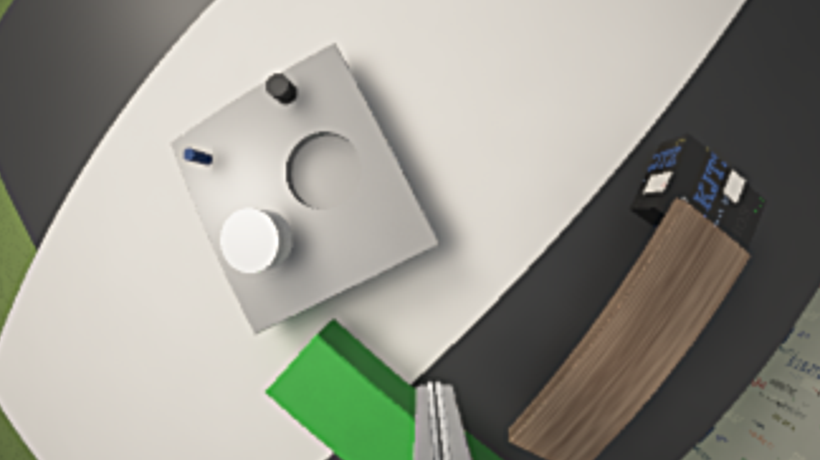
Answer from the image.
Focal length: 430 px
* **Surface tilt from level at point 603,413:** 12°
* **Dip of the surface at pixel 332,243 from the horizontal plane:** 0°
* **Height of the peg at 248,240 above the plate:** 1.7cm
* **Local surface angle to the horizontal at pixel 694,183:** 0°
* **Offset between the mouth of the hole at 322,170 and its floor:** 0.8cm
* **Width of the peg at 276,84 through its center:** 1.0cm
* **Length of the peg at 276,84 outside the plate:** 1.3cm
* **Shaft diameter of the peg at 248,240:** 2.5cm
